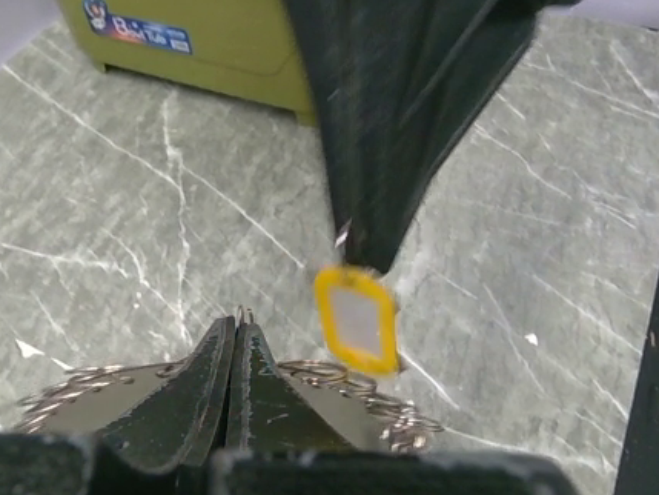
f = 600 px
Prompt: Would the spot at column 143, row 423 be more than 6.5 cm from the camera in this shot? Format: JSON
Response: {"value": true}

Prompt: Would the spot at column 320, row 116 be more than 7 cm from the camera in this shot? Format: JSON
Response: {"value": true}

Prompt: Would the spot at column 586, row 40 be more than 90 cm from the camera in this shot? Format: JSON
Response: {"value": false}

Prompt: Would the spot at column 372, row 428 be more than 100 cm from the camera in this shot? Format: JSON
Response: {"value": false}

Prompt: Would the spot at column 211, row 129 be more than 98 cm from the camera in this shot? Format: JSON
Response: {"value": false}

